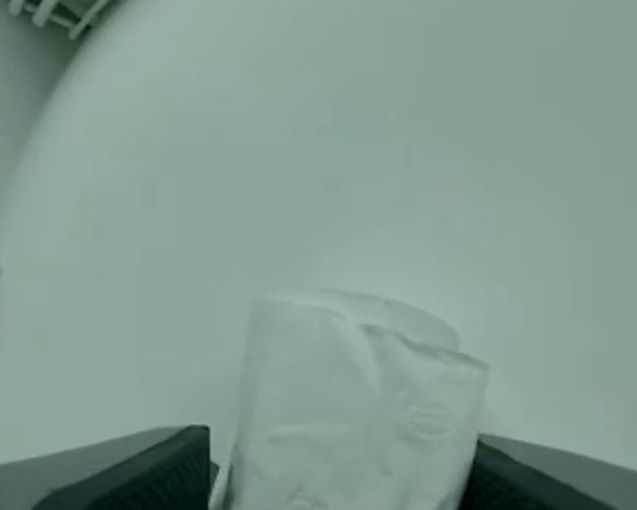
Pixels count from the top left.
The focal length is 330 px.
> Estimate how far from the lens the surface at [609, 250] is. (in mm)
122 mm.
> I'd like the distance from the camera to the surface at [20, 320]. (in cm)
50.7 cm.
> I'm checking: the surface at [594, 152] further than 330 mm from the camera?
Nope.
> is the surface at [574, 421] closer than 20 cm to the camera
Yep.
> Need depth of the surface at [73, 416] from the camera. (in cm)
30.2 cm.
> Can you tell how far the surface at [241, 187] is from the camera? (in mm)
263 mm.
